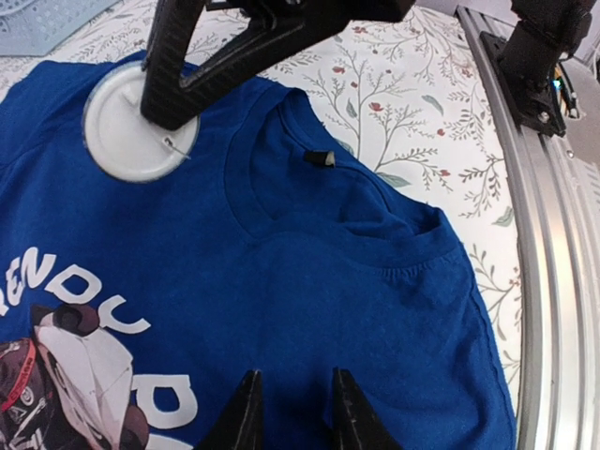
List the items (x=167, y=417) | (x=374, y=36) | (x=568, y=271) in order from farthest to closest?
1. (x=374, y=36)
2. (x=568, y=271)
3. (x=167, y=417)

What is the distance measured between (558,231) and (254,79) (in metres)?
0.27

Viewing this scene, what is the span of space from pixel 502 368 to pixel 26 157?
370 millimetres

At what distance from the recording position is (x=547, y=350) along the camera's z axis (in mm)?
148

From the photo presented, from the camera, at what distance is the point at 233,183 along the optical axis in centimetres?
19.1

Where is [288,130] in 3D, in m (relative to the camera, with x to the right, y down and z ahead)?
(-0.006, -0.061, 0.211)

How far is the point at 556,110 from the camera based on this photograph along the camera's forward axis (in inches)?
10.10

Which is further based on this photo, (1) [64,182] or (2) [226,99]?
(2) [226,99]

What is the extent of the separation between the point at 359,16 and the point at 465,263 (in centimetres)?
13.8

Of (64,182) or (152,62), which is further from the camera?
(64,182)

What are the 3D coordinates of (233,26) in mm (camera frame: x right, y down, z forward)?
(-70, -216, 307)

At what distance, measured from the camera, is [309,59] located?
27.3 centimetres

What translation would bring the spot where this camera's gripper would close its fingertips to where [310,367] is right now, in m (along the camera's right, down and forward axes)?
(0.006, 0.016, 0.044)

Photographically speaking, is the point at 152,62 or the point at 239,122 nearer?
the point at 152,62

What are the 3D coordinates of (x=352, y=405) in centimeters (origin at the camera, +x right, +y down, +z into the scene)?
(1.4, 4.6, 7.0)

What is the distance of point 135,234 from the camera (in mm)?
169

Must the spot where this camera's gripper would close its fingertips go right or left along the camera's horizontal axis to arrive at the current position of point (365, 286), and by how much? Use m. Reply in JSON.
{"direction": "right", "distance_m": 0.035}

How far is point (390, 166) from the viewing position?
0.693 ft

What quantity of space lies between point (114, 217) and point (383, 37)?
1.057 ft

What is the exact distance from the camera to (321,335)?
14.6 centimetres

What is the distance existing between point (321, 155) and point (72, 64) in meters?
0.31

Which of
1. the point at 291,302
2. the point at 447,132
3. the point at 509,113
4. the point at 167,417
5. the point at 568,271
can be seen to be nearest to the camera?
the point at 167,417

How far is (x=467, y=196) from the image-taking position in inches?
7.97

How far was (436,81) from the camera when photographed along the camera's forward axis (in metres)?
0.27

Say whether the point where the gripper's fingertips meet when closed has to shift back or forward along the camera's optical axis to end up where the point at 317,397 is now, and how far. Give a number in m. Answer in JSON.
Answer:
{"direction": "forward", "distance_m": 0.035}

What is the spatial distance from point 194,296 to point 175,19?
125 mm

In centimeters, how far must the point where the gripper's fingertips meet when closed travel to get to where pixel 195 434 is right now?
5.5
